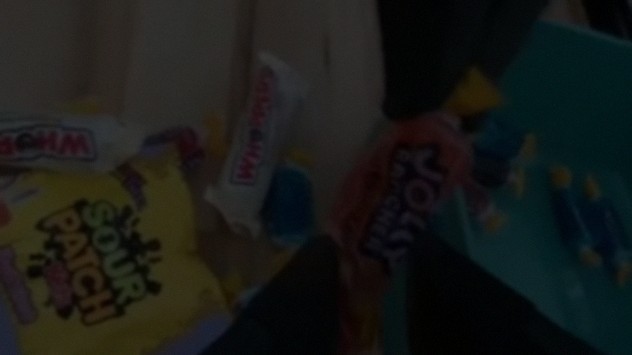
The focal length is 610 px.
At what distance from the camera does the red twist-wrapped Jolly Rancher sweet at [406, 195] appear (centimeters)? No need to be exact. 10 cm
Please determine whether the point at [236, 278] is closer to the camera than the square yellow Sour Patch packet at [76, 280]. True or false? false
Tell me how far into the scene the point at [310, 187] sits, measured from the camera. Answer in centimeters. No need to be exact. 25 cm
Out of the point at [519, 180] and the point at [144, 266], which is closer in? the point at [144, 266]
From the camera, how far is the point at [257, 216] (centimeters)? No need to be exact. 23 cm
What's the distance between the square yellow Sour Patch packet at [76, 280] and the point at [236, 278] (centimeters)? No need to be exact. 6 cm
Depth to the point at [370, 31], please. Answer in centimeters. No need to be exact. 32 cm
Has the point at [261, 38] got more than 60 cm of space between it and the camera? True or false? false
